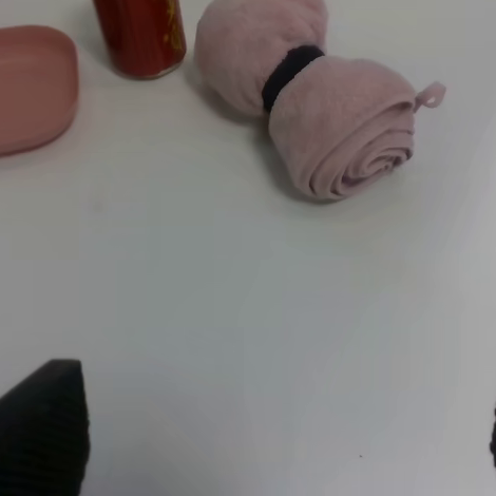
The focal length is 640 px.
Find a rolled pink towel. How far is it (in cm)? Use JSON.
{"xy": [312, 106], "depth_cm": 39.8}
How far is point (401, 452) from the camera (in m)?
0.335
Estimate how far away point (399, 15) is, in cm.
57.2
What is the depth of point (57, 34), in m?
0.515
